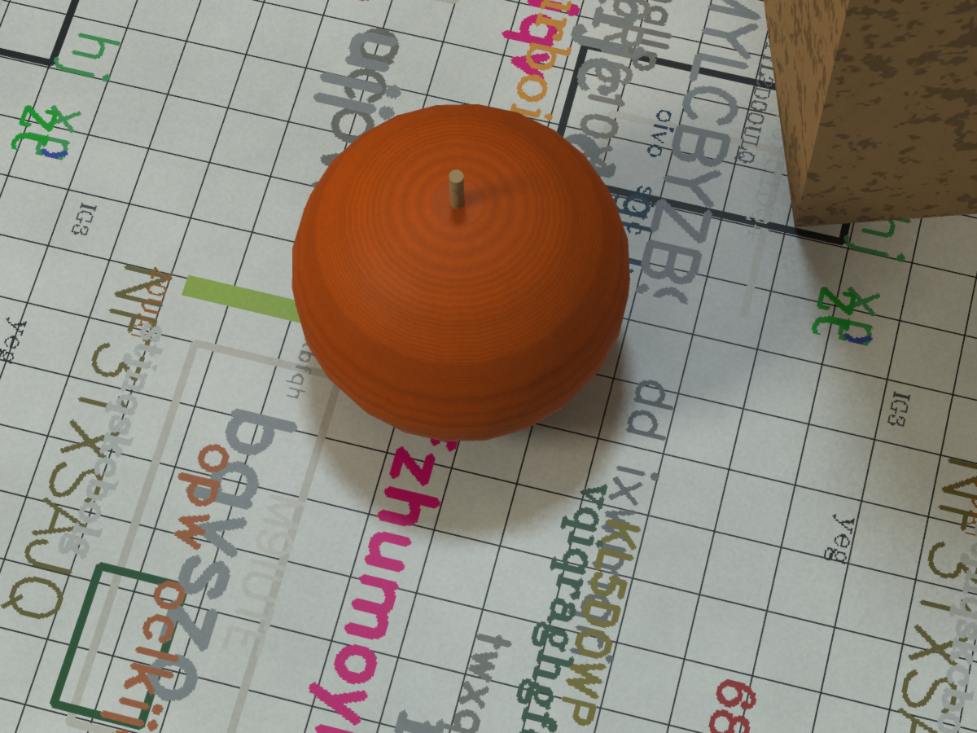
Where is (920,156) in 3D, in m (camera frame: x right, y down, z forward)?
(0.082, -0.040, 0.458)

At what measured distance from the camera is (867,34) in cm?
41.4

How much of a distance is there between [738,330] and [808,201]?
0.028 m

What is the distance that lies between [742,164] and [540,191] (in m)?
0.076

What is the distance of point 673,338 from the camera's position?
1.555 feet

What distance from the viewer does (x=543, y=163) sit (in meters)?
0.429

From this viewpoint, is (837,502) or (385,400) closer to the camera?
(385,400)

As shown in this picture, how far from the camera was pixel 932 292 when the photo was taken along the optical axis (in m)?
0.477

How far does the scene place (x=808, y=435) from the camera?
46.6 cm

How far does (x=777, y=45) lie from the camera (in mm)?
487

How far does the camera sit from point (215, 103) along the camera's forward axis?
49.5cm

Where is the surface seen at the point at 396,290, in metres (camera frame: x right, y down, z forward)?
(-0.016, -0.013, 0.420)

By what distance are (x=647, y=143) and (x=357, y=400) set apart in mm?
91

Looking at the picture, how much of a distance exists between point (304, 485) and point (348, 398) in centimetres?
1.9

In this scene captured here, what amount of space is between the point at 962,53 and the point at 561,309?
83mm

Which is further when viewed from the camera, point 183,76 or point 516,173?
point 183,76

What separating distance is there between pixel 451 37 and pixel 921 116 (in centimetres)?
10.6

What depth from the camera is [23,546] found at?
45.9 cm

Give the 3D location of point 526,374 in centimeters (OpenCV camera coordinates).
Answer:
(0.7, 0.1, 42.6)

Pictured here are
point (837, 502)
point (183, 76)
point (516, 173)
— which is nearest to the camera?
point (516, 173)

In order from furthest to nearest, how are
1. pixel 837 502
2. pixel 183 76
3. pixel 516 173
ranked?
pixel 183 76 → pixel 837 502 → pixel 516 173

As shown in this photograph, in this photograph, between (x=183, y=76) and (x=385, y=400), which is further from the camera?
(x=183, y=76)

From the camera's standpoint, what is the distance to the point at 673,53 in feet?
1.635
